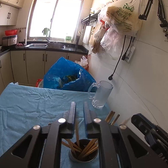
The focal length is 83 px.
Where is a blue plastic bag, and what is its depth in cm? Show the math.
Location: (67, 74)
Endpoints: (47, 71), (92, 77)
Span in pixels = √((92 - 47)² + (77 - 71)²) = 45 px
True span ≈ 41.5 cm
Distance from the camera = focal length × true span / span in pixels = 83 × 41.5 / 45 = 76.5 cm
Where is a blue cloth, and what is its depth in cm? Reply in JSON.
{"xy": [26, 107], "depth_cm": 35.6}
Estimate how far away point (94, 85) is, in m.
0.446
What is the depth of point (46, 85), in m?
0.660
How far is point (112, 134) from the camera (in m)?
0.064
